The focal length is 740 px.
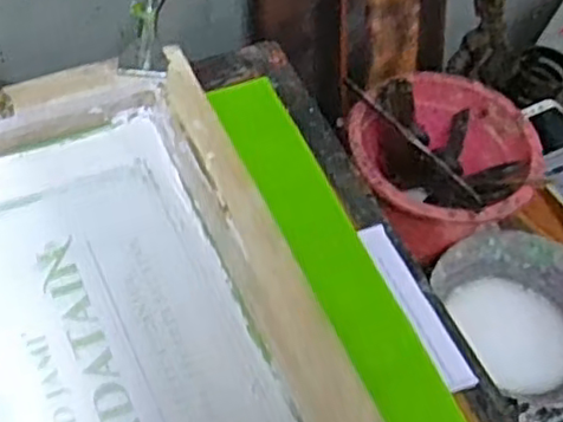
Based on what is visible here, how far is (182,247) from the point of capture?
52.0 cm

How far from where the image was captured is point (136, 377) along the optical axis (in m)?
0.459

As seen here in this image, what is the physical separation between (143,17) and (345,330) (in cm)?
26.8

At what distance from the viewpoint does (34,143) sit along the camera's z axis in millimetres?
543

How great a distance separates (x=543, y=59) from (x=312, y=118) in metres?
0.335

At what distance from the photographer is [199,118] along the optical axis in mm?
540

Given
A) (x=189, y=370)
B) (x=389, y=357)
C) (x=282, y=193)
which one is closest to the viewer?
(x=189, y=370)

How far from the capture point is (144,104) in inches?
22.56

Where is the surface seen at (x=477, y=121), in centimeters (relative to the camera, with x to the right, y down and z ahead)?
(16.3, -7.6, 72.4)

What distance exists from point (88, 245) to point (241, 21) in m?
0.358

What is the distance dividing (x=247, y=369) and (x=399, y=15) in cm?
40.8

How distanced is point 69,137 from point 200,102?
10.3 cm

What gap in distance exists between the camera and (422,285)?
1.792 feet

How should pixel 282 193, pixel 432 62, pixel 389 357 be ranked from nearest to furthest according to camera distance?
pixel 389 357, pixel 282 193, pixel 432 62

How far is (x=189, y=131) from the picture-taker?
1.742 feet

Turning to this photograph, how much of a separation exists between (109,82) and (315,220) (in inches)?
7.22

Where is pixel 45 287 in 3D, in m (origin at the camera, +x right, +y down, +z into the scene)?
(-0.159, 0.051, 0.480)

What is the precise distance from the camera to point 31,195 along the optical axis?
51.6 centimetres

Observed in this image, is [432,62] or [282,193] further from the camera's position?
[432,62]

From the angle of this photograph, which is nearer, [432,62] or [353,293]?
[353,293]

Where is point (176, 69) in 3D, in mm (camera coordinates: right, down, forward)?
(-80, -106, 562)

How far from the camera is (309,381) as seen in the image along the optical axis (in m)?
0.452
